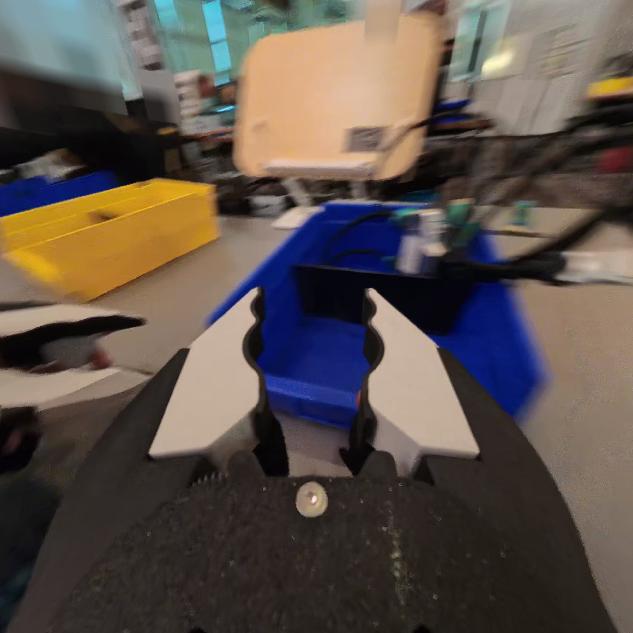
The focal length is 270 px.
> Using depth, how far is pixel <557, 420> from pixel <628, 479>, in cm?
5 cm
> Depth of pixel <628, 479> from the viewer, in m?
0.19 m
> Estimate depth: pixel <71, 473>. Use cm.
22 cm
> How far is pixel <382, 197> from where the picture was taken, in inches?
84 in
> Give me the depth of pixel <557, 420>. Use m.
0.22 m
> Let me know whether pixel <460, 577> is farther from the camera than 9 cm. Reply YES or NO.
NO
